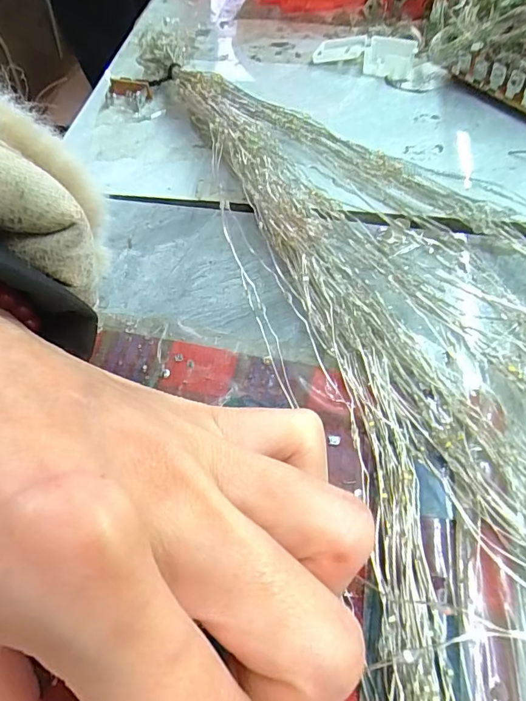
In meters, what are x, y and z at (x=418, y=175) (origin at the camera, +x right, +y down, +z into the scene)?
(0.064, -0.072, 0.193)

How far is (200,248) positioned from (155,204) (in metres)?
0.035

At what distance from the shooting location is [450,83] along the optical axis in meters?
0.250

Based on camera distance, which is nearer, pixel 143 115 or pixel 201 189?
pixel 201 189

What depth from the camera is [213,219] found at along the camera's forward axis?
0.665ft

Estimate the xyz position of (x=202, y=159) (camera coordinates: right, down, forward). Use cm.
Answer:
(-2.9, -9.0, 22.2)

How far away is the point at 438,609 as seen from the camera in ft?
0.388

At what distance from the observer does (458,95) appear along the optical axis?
0.806 feet

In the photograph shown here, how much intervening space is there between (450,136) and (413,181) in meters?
0.056

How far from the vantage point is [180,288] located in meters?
0.183

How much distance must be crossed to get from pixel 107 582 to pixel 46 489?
0.015 m

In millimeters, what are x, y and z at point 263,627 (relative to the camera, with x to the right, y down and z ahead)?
(0, 45, 77)

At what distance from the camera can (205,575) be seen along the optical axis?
7.8cm

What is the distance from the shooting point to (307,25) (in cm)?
28.3

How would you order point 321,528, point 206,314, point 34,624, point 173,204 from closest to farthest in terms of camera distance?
point 34,624 → point 321,528 → point 206,314 → point 173,204

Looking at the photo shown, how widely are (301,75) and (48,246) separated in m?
0.208

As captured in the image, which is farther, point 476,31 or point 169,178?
point 476,31

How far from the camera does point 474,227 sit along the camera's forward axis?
19.2cm

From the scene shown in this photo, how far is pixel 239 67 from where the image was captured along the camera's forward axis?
27.9cm

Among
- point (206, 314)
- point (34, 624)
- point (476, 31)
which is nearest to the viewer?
point (34, 624)

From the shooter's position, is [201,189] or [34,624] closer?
[34,624]

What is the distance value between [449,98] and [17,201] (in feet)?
0.737

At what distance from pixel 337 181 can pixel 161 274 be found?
8.0 cm
